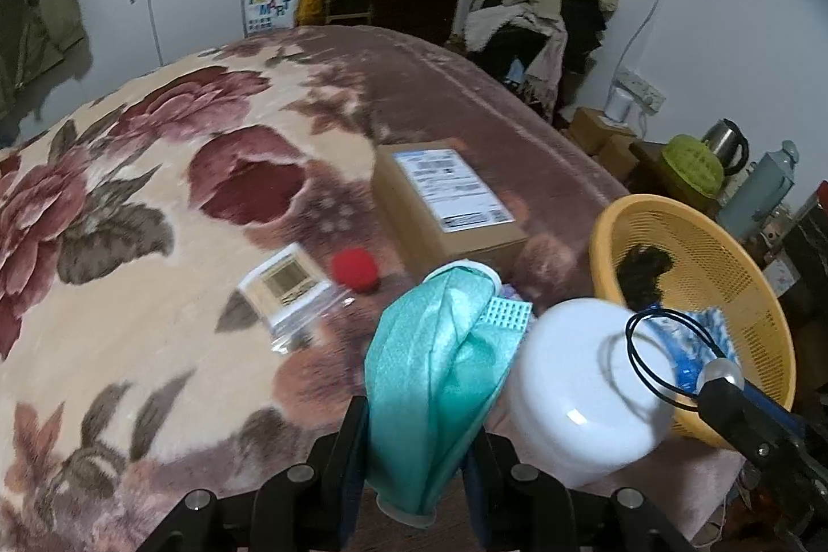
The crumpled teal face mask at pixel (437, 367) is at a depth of 0.09 m.
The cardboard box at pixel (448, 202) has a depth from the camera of 0.31 m.
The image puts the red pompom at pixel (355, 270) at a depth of 0.31 m.
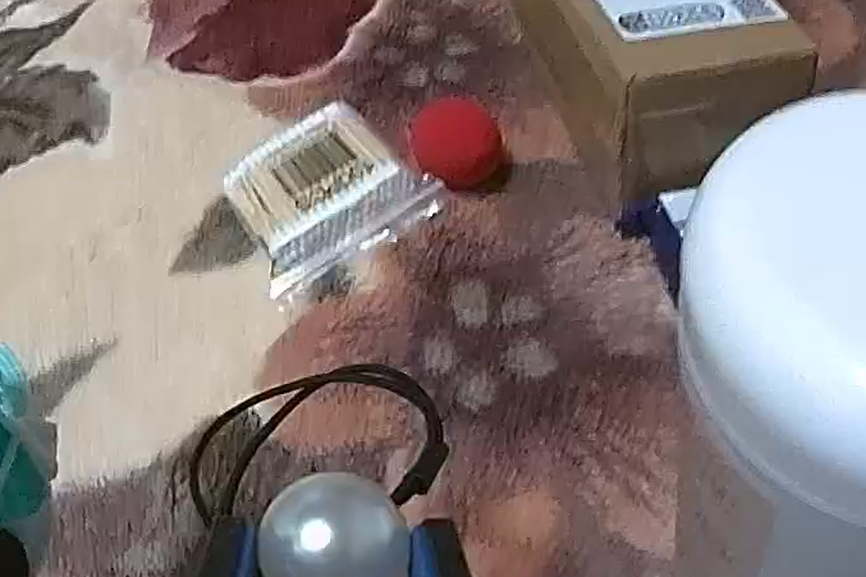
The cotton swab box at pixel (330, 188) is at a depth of 0.34 m.
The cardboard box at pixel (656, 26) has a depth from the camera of 0.26 m.
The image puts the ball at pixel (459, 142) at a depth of 0.32 m.
